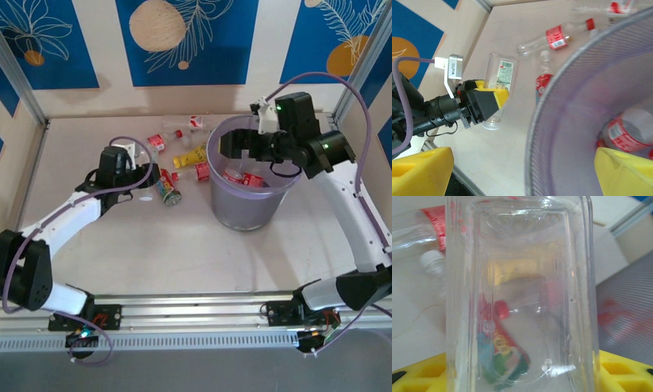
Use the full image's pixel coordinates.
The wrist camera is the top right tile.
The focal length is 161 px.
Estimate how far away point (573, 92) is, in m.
0.194
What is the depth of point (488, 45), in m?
0.711
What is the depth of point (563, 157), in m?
0.207
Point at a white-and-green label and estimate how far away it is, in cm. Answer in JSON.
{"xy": [501, 72], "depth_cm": 31.3}
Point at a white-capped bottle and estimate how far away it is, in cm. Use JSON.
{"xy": [544, 80], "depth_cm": 43.6}
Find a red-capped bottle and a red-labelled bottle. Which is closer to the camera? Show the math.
Red-capped bottle: at (559, 36), depth ≈ 45.5 cm
Red-labelled bottle: at (620, 130), depth ≈ 25.1 cm
Depths: 25.1 < 45.5
Closer: red-labelled bottle
